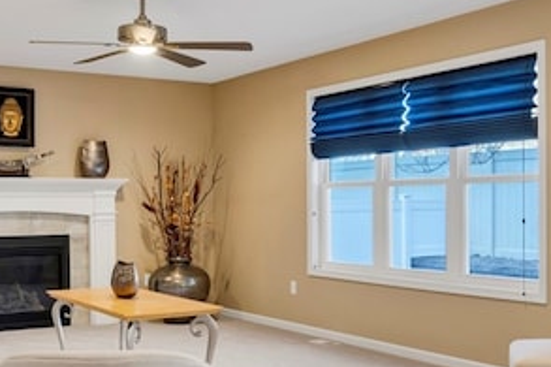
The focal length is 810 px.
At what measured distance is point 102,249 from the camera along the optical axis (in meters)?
7.77

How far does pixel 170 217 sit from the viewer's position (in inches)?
316

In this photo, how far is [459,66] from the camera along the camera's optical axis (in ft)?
18.4

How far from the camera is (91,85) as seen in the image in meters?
7.89

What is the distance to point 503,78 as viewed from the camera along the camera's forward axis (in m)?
5.27

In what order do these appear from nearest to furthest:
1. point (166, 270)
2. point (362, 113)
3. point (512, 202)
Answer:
point (512, 202)
point (362, 113)
point (166, 270)

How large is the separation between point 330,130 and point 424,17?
1.46m

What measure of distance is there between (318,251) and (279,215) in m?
0.66

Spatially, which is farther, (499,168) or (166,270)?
(166,270)

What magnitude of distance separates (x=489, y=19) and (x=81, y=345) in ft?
13.1

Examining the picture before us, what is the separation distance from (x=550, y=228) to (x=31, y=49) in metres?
4.33

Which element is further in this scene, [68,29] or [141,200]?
[141,200]

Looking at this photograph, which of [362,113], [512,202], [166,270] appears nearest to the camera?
[512,202]

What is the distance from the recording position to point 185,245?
7981 mm

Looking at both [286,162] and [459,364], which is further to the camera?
[286,162]

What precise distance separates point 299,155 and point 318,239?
2.55 ft

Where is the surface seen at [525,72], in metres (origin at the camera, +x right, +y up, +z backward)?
(1.58, 0.70, -5.13)

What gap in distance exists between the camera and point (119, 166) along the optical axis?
26.4 ft

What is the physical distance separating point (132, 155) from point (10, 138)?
47.7 inches

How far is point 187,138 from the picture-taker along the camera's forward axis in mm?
8396

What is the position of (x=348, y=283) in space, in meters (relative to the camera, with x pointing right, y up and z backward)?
(0.60, -0.82, -6.59)

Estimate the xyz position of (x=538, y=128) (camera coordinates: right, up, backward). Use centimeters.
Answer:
(164, 34, -504)

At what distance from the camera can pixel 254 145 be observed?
781 cm
